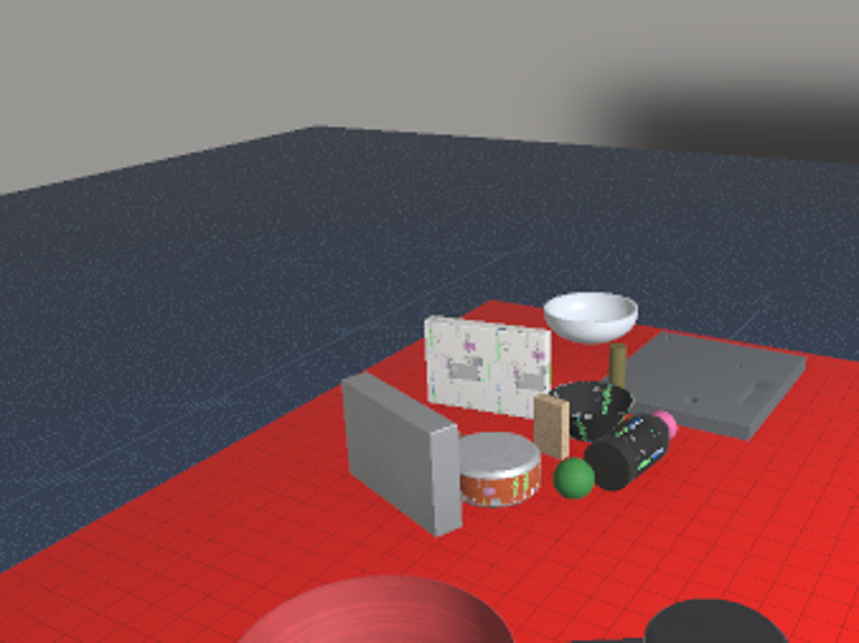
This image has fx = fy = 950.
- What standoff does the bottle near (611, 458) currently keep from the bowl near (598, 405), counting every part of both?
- 14 millimetres
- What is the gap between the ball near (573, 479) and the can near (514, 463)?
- 13 millimetres
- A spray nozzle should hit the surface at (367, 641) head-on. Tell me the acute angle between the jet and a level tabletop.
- 39 deg
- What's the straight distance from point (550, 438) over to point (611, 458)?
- 85 millimetres
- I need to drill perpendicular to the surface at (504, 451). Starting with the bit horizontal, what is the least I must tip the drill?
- 90 deg
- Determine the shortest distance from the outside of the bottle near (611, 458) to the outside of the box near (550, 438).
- 38 millimetres
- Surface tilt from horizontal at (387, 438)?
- 90 deg
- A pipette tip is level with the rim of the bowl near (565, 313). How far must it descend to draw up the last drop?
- 34 millimetres
